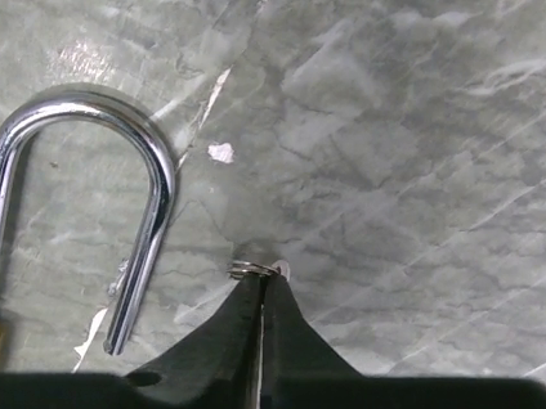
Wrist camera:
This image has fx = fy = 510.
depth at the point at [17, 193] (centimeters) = 14
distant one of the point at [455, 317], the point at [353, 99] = point at [455, 317]
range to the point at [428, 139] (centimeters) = 14
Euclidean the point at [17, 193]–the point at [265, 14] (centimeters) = 8
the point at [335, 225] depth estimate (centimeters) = 15
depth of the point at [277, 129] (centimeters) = 13
